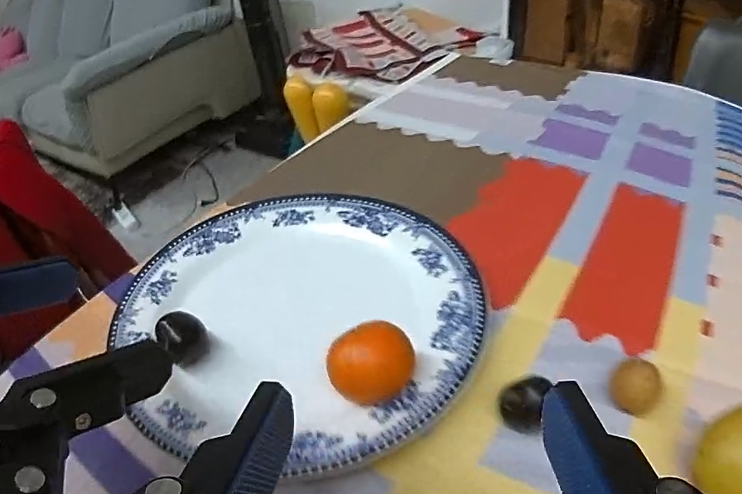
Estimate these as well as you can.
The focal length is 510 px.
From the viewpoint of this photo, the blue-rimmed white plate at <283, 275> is 31.2 cm away.
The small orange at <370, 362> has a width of 4.0 cm.
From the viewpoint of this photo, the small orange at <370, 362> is 22.1 cm away.
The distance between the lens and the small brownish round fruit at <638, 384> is 22.2 cm.
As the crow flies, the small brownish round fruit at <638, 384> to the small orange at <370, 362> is 12.6 cm.
